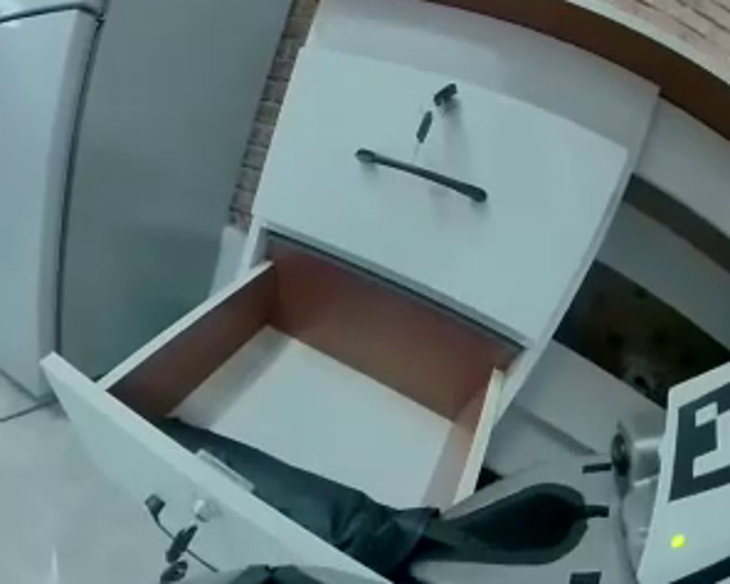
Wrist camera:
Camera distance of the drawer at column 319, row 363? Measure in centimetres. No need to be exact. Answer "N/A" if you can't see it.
Its depth is about 46 cm.
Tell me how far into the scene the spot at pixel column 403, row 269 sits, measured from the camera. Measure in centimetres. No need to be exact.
About 35 cm.
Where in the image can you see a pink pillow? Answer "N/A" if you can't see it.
N/A
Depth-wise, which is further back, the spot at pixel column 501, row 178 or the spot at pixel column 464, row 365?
The spot at pixel column 464, row 365, it's more distant.
